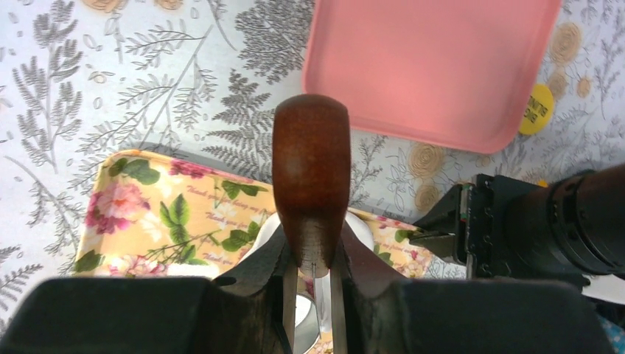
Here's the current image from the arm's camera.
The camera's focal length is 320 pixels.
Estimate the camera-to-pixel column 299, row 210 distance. 68 mm
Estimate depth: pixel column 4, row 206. 221 mm
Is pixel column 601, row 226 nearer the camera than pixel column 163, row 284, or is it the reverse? Pixel column 163, row 284
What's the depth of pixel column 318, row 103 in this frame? 64 mm
